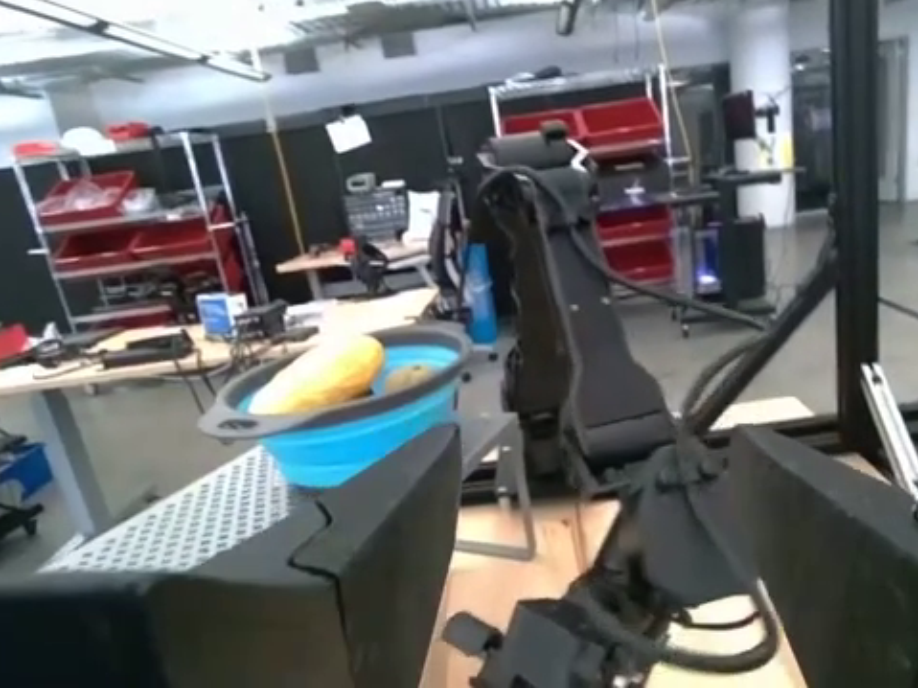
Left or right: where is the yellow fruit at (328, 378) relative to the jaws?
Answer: Left.
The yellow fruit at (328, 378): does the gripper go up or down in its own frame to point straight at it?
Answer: Down.
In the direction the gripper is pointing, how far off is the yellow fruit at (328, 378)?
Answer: 33.5cm.
